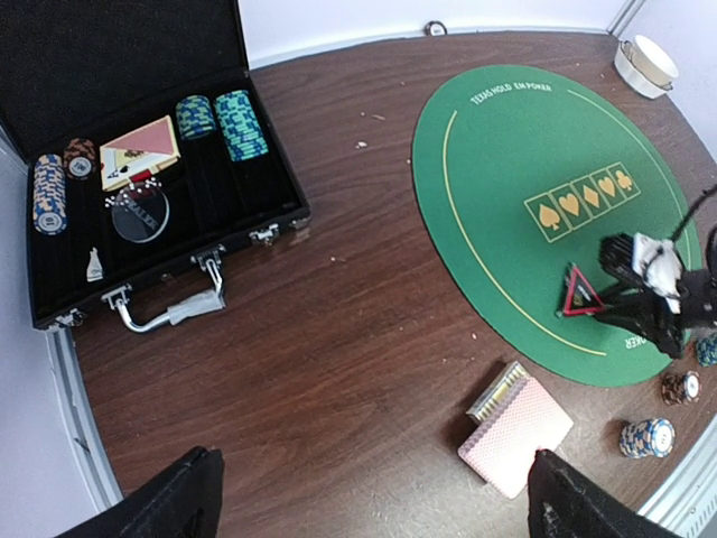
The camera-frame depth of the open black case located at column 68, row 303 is 27.1 centimetres.
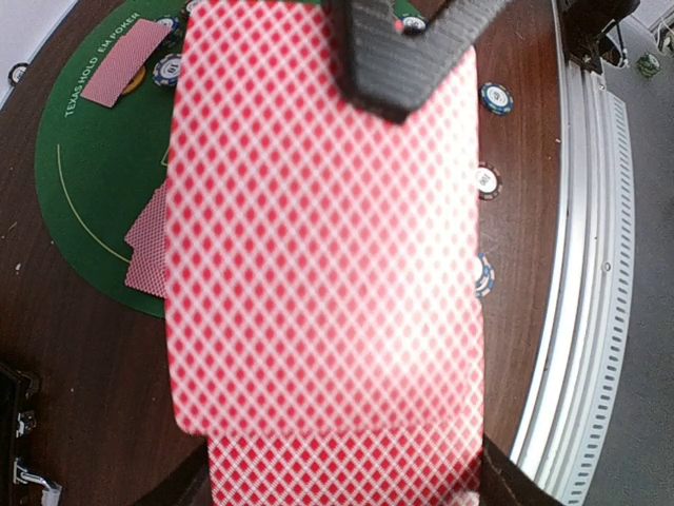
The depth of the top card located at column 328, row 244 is 6.2 centimetres.
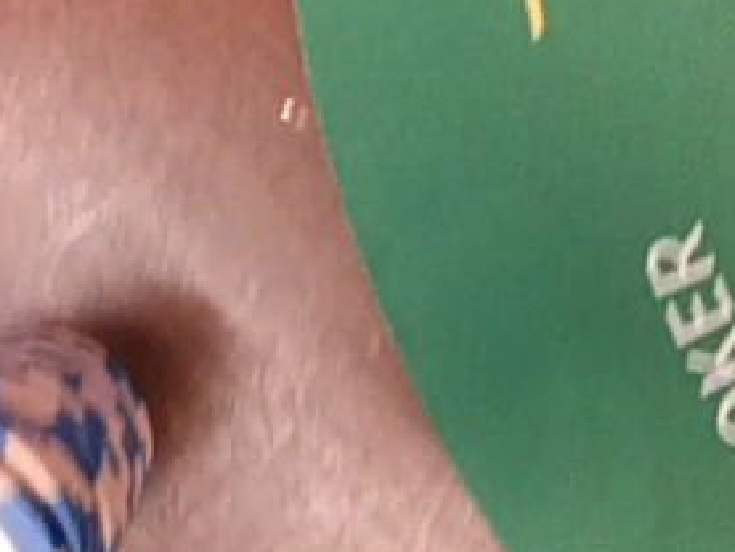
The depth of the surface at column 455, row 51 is 13.6 centimetres.
